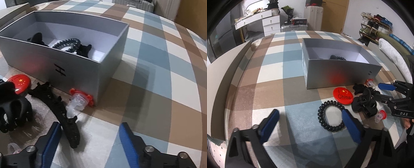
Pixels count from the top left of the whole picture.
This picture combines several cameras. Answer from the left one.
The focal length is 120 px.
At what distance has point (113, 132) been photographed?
0.123m

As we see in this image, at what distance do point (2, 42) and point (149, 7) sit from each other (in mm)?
1410

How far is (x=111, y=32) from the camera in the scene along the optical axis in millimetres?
175

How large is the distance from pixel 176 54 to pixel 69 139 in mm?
275

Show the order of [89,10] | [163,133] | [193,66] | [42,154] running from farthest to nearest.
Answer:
[89,10] → [193,66] → [163,133] → [42,154]

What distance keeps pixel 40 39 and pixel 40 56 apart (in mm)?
70

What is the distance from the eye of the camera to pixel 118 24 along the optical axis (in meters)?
0.163

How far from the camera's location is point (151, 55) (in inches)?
8.59

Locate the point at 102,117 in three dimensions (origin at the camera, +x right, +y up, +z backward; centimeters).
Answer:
(0.0, -3.7, -13.3)

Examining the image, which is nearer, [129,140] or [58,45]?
[129,140]

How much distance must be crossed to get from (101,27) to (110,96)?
10.5 centimetres

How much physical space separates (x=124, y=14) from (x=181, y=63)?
0.253 metres

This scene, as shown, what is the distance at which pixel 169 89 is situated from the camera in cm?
17.1

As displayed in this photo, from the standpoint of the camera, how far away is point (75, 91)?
0.133 m

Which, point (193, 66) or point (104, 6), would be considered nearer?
point (193, 66)

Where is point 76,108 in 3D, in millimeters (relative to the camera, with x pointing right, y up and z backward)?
(-28, -25, -124)

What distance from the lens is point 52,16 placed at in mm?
178

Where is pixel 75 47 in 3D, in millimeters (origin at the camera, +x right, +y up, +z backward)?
(-42, 56, -179)

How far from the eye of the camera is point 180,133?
0.126 meters

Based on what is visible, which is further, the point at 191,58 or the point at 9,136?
the point at 191,58

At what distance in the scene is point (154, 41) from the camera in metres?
0.259

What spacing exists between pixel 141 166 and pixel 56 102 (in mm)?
106

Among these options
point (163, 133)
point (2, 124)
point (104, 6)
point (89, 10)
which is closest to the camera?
point (2, 124)
